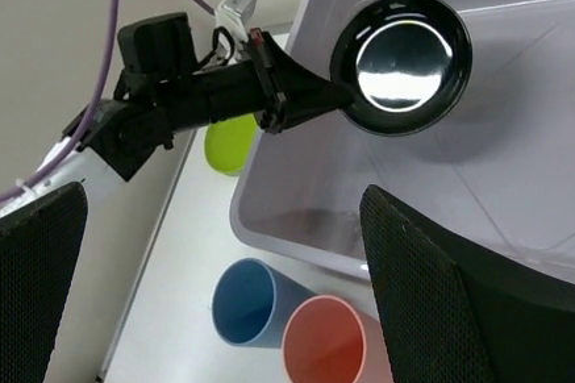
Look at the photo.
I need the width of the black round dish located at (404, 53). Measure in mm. around 136mm
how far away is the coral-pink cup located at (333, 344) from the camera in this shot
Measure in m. around 0.491m
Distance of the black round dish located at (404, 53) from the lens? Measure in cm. around 53.7cm
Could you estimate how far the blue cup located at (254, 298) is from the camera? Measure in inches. around 22.3in
